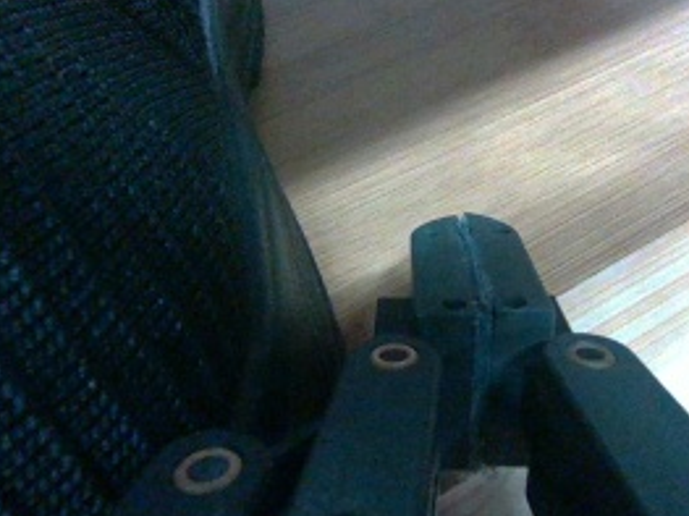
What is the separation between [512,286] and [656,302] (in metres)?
0.048

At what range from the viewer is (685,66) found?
0.468 feet

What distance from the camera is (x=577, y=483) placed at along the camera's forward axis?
60 mm

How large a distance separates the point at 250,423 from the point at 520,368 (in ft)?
0.122

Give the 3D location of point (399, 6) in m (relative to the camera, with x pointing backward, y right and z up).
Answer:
(-0.174, 0.017, 0.078)

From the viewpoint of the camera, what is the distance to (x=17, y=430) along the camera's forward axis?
68 millimetres

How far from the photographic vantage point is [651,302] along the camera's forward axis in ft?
0.348

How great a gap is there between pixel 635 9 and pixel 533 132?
0.060 metres

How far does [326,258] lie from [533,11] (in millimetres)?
102

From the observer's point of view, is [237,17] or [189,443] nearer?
[189,443]

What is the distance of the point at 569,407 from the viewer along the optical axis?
61 millimetres

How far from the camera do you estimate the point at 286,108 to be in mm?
155

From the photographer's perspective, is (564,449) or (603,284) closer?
(564,449)

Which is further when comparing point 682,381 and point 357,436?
point 682,381

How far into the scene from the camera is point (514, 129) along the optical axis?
14.0 centimetres

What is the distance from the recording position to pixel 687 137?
5.11 inches

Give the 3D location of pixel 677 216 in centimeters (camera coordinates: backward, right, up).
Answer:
(-11.8, 7.4, 0.9)

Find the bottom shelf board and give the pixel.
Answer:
(582, 92)
